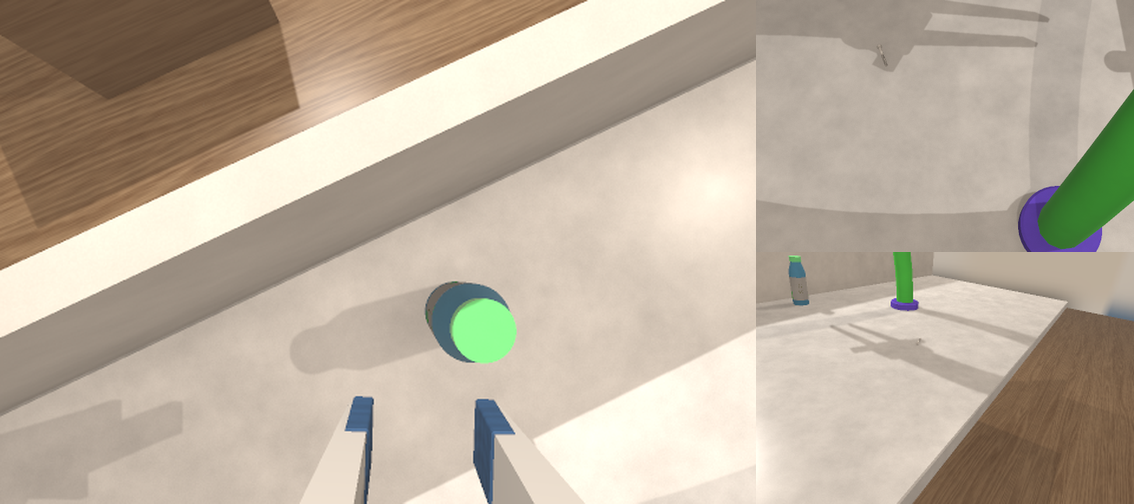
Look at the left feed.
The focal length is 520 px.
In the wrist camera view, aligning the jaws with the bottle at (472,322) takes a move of 3 cm right and 2 cm up.
